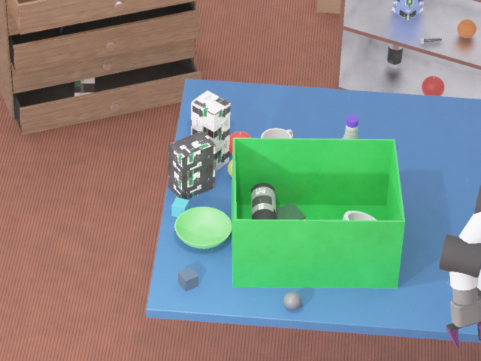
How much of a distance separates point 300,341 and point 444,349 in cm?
41.6

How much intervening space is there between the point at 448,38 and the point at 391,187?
4.798 feet

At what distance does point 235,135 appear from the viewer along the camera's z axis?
4.592m

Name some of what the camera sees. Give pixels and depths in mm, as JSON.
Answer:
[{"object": "bowl", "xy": [203, 227], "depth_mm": 4410}, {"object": "cube", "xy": [179, 207], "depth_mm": 4419}]

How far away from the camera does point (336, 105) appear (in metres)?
4.793

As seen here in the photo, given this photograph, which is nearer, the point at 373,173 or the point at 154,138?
the point at 373,173

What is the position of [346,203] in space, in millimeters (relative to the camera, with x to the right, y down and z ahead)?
(269, 58, 4482)

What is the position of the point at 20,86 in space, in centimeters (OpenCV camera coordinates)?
(-71.1, -30.5, 568.1)

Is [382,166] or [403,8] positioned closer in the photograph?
[382,166]

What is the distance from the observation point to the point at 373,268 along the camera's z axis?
4225 millimetres

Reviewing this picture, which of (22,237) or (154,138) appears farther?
(154,138)

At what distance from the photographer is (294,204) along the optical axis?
443.5 centimetres

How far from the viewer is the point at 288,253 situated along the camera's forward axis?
4.187 meters

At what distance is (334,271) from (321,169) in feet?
0.998

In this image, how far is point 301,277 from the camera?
4241 millimetres

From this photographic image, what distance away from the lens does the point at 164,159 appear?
18.563ft

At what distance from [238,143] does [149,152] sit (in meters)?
1.368

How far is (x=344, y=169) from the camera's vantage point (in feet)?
14.456
